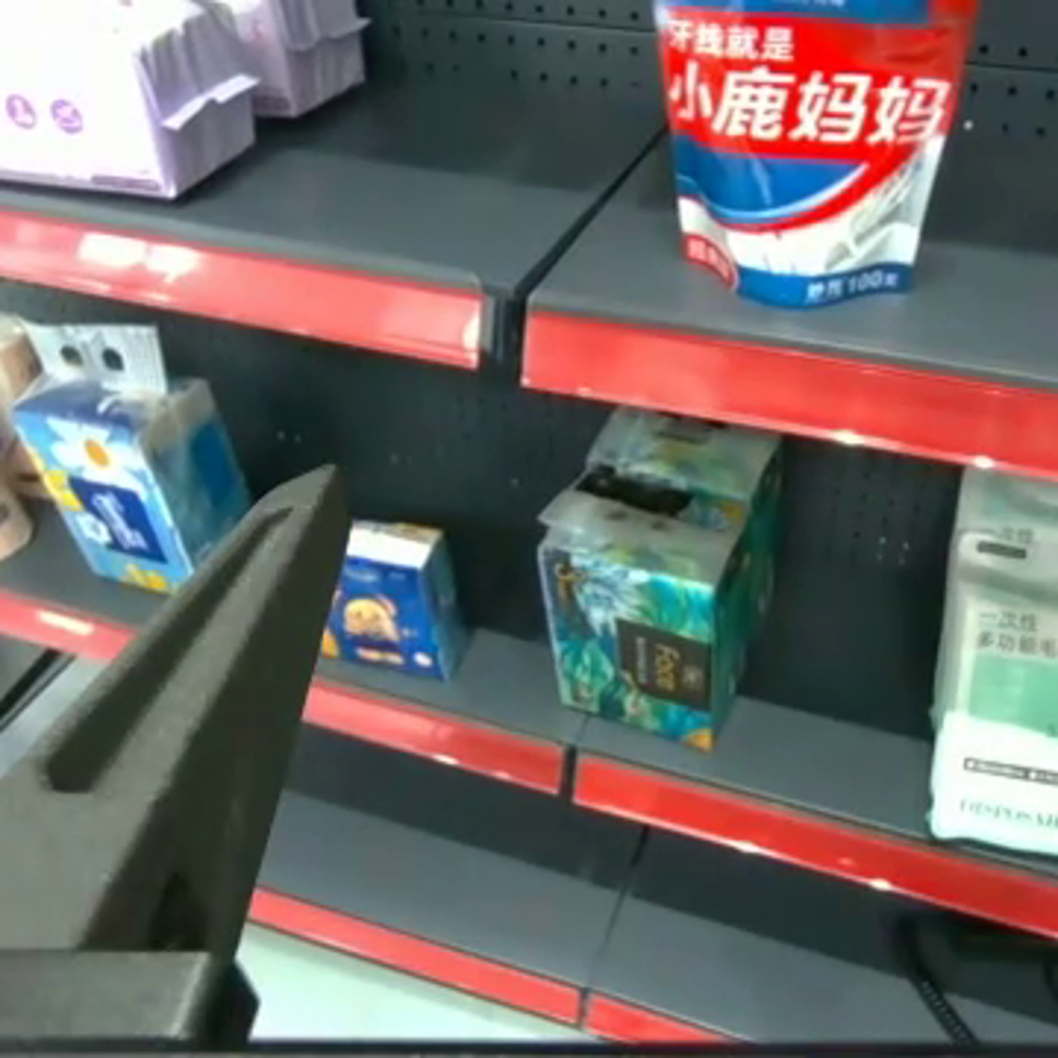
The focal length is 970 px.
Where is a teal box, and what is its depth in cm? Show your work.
Location: (133, 454)
Edge pixels: (59, 508), (223, 430)
Size in the image = √((223 − 59)² + (508 − 430)²) = 182 px
True size ≈ 14.5 cm
Distance from the camera = focal length × true size ÷ size in the image = 970 × 14.5 ÷ 182 = 77.3 cm
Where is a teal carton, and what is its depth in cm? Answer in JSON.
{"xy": [395, 627], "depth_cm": 74.3}
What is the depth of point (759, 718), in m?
0.771
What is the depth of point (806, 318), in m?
0.480
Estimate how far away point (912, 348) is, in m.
0.457
